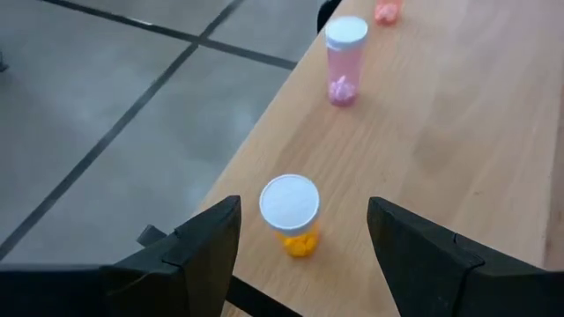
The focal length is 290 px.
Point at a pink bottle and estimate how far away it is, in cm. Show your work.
Position in the image: (347, 27)
Edge pixels: (329, 61), (361, 61)
Size in pixels = 361 − 329 = 32 px
Actual size ≈ 2.1 cm
Distance from the camera = focal length × actual size ÷ size in pixels = 290 × 2.1 ÷ 32 = 19.0 cm
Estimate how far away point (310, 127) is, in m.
0.21
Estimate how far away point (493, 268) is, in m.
0.06
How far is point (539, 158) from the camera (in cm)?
17.5
